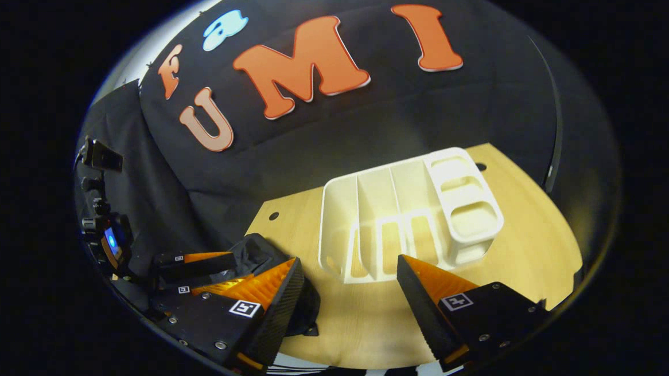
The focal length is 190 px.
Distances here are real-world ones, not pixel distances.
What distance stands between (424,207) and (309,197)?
1.584ft

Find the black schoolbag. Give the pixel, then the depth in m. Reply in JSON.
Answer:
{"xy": [255, 250], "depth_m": 0.523}

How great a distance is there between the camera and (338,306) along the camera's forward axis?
0.33 metres

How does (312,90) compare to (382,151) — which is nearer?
(312,90)

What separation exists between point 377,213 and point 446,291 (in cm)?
43.3

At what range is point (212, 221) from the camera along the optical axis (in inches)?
38.49

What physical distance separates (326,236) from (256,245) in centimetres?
30.3

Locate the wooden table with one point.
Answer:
(525, 245)

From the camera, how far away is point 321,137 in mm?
600

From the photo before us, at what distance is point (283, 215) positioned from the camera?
76.1 centimetres

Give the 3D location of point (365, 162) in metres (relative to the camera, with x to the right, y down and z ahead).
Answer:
(0.111, -0.105, 0.659)

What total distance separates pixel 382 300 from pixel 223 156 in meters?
0.84

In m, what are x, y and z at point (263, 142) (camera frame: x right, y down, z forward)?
(-0.270, -0.193, 0.640)

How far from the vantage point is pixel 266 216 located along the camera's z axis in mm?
821

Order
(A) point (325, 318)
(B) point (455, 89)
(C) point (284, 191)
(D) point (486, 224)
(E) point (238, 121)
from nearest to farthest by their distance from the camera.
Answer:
(D) point (486, 224) → (A) point (325, 318) → (B) point (455, 89) → (E) point (238, 121) → (C) point (284, 191)

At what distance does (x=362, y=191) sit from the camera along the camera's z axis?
46.3 cm

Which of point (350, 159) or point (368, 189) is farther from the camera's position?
point (350, 159)

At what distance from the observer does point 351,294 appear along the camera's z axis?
34.8 cm

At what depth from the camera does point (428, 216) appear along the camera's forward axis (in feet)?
1.44

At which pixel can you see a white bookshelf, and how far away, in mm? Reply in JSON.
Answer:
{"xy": [409, 216], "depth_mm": 467}
